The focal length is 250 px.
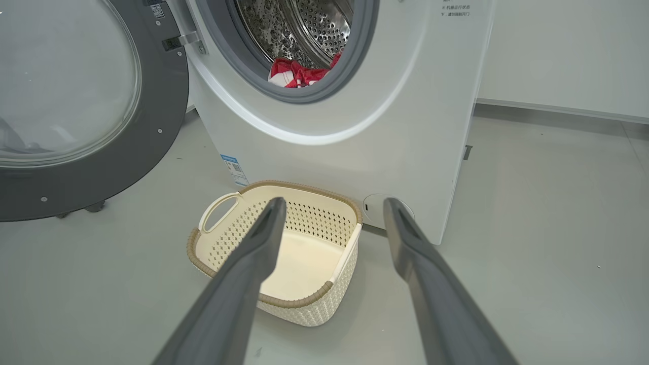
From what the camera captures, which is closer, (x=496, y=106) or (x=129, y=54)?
(x=129, y=54)

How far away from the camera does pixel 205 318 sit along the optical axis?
6.0cm

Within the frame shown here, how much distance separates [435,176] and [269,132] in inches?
12.89

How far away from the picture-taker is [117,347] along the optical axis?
1.480 ft

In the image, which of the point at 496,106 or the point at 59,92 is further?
the point at 496,106

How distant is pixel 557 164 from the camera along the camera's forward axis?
0.662 metres

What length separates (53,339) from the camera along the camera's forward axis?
47.5cm

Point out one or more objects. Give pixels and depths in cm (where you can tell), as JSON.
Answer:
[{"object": "clothes", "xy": [297, 75], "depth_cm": 43.7}, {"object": "washing machine", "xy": [405, 127], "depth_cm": 36.7}, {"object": "perforated steel drum", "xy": [310, 24]}]

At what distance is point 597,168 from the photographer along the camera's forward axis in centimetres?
62.9

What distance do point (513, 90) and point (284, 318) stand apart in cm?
90.3

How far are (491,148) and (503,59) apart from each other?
255 mm

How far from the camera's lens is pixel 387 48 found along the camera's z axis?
32.7 centimetres

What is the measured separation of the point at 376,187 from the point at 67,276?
79.5cm

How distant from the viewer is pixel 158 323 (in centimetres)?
48.1

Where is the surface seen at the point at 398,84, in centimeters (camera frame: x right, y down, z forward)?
(10.1, -15.4, 33.8)

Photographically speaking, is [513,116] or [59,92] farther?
[513,116]

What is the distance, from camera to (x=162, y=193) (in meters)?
0.826

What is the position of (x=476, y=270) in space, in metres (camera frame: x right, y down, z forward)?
(0.296, 0.142, 0.474)
